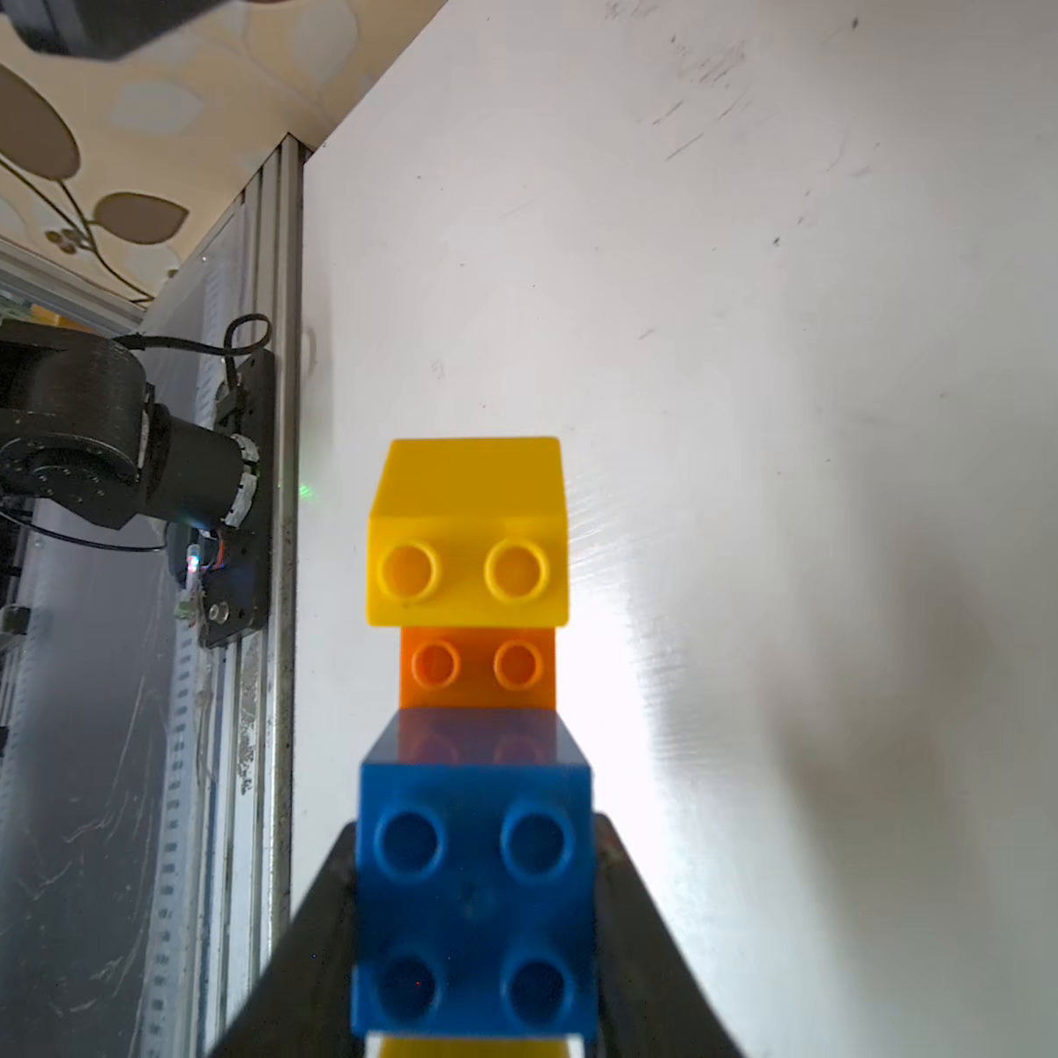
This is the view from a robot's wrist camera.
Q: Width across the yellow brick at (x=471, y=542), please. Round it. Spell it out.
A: three centimetres
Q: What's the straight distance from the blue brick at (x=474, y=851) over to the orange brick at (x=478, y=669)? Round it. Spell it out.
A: three centimetres
